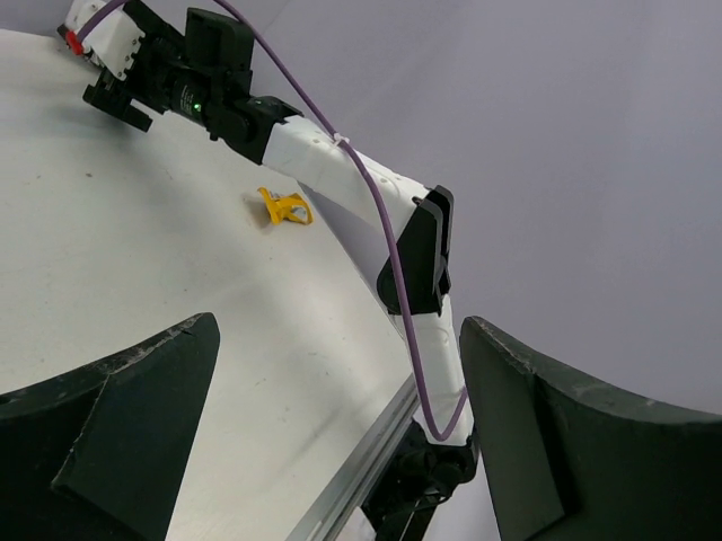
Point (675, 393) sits 699 millimetres from the camera.
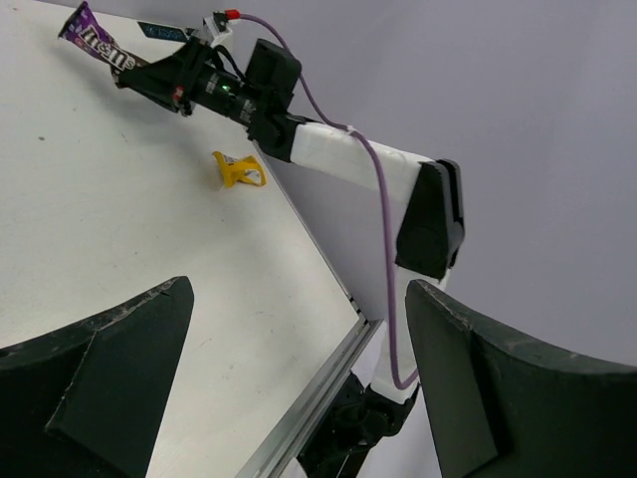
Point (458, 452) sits 96 millimetres from the camera.
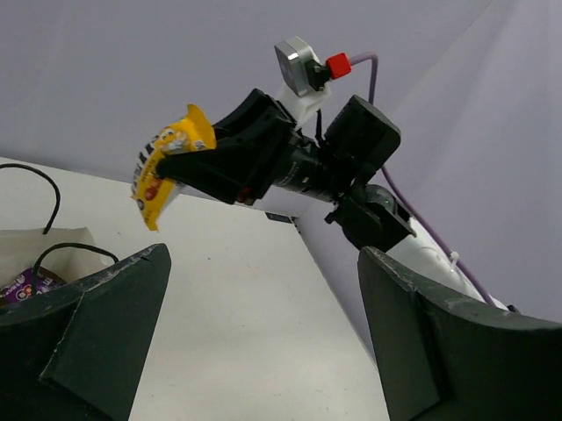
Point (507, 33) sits 804 millimetres from the camera.
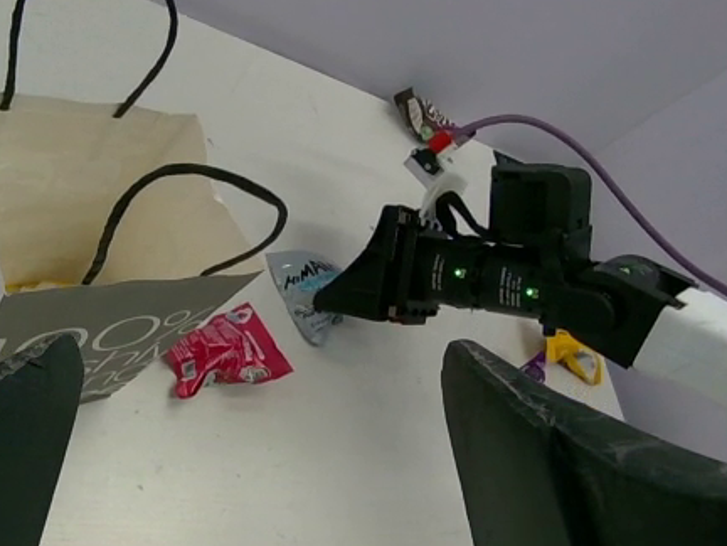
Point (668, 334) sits 462 millimetres from the camera.
